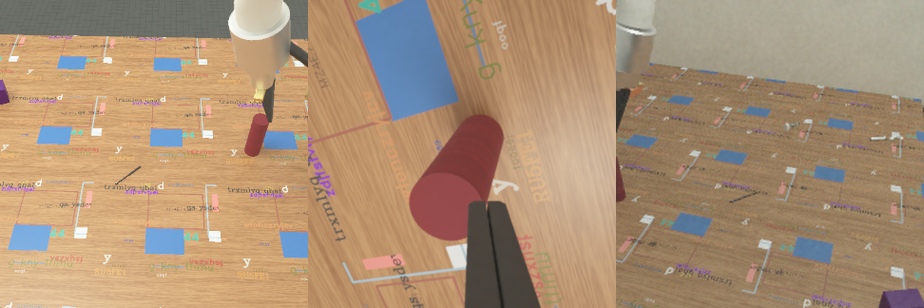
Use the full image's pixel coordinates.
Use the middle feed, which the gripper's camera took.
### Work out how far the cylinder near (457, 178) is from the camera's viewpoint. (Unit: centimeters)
About 12.0 cm.

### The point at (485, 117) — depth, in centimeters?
About 19.5 cm.

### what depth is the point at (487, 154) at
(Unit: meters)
About 0.152 m.

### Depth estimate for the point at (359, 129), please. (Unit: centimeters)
About 22.0 cm.

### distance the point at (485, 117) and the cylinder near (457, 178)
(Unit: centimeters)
About 8.3 cm.

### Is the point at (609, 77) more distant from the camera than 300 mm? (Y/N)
N.

